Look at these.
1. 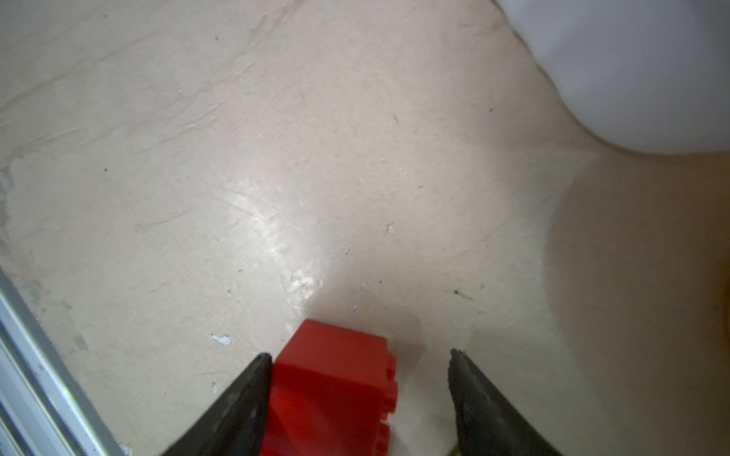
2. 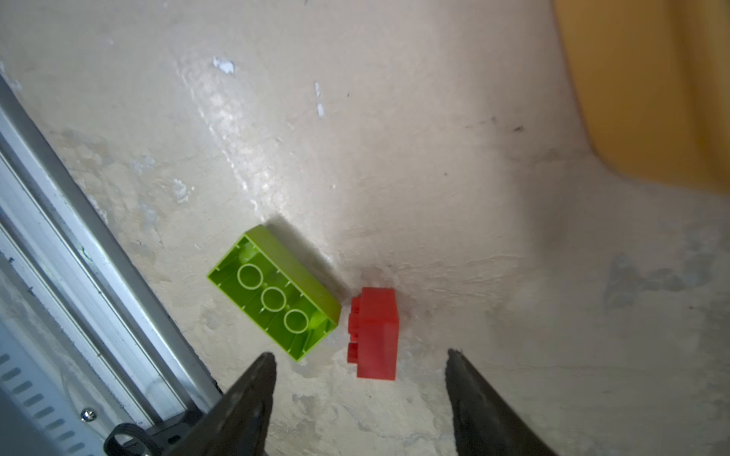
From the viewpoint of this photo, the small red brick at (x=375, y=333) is twelve centimetres away.
